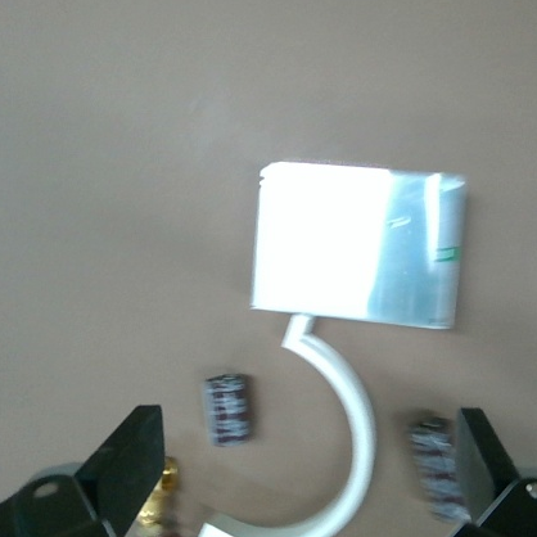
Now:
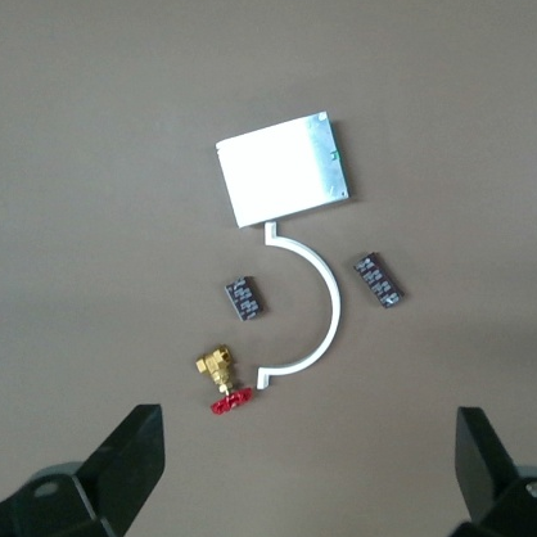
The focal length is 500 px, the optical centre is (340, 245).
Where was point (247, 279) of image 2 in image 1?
[244, 379]
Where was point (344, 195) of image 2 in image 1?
[437, 324]
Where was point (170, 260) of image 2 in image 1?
[142, 304]
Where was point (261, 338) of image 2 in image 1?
[229, 472]
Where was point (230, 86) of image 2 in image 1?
[320, 84]
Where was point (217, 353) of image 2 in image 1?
hidden
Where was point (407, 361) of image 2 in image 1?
out of view
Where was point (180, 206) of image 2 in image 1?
[184, 233]
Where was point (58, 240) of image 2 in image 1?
[3, 216]
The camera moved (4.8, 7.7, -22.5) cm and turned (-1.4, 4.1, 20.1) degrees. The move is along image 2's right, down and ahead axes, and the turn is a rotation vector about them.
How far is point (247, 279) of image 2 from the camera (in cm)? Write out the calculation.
In image 1: (244, 379)
Lens distortion: small
With the camera's turn undone = (244, 379) rotated by (1.4, -4.1, -20.1) degrees = (258, 399)
Shift in y = 399 - 279 = 120 px
Pixels from centre = 399 - 245 = 154 px
Depth = (focal length · move down - pixels from centre · move ahead) / shift = (500 · 7.7 - 154 · (-22.5)) / 120 = (3850 - (-3465)) / 120 = 7315 / 120 = 61.0 cm
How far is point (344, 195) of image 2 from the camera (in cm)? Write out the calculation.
In image 1: (437, 324)
Lens distortion: small
With the camera's turn undone = (437, 324) rotated by (1.4, -4.1, -20.1) degrees = (420, 279)
Shift in y = 279 - 195 = 84 px
Pixels from centre = 279 - 245 = 34 px
Depth = (focal length · move down - pixels from centre · move ahead) / shift = (500 · 7.7 - 34 · (-22.5)) / 84 = (3850 - (-765)) / 84 = 4615 / 84 = 54.9 cm
